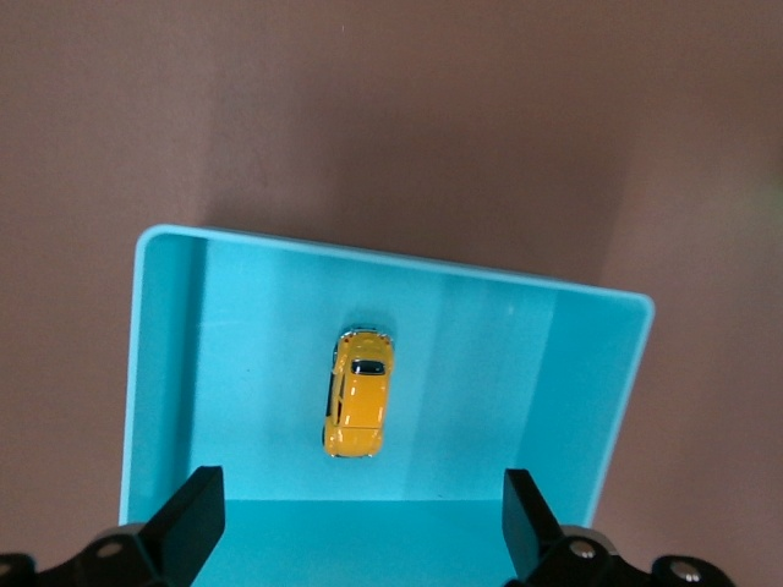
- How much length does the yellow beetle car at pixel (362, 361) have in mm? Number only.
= 100
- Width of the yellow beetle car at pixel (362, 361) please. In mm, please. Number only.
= 44
